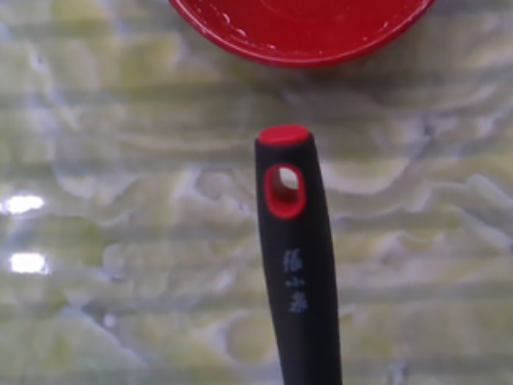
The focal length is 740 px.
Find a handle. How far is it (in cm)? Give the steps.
Pixel: (290, 195)
Endpoints: (268, 292), (335, 284)
Size in pixels = sqrt((335 - 268)^2 + (292 - 284)^2) = 67 px
Actual size ≈ 2.4 cm
Distance from the camera = focal length * actual size / size in pixels = 740 * 2.4 / 67 = 26.5 cm
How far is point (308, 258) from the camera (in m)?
0.26
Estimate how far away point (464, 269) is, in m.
0.41
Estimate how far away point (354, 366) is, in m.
0.41
